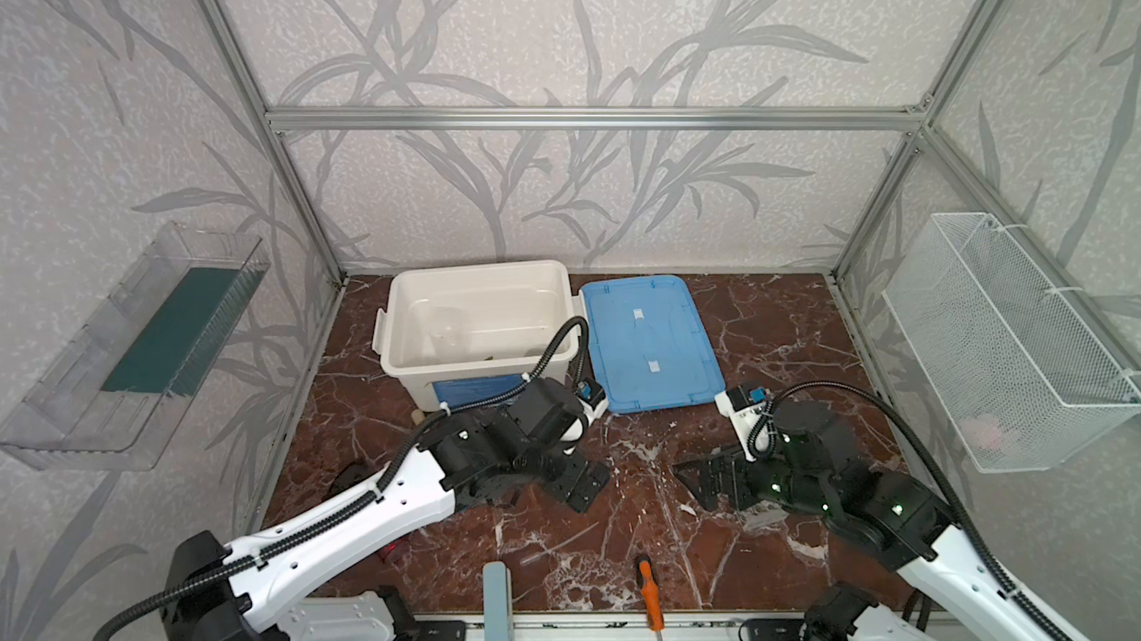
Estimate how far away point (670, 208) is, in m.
1.16
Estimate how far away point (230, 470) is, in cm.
89.9
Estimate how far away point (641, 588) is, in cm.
79.2
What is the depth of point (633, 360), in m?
1.08
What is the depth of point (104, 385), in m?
0.65
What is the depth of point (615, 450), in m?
0.96
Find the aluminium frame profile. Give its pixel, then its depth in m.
(284, 119), 0.957 m
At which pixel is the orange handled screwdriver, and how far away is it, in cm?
(647, 573), 79.3 cm
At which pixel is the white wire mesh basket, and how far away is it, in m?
(1035, 391), 0.624 m
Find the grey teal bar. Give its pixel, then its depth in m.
(498, 578), 0.761 m
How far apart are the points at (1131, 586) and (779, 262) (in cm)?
80.5
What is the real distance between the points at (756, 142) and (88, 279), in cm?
106.9
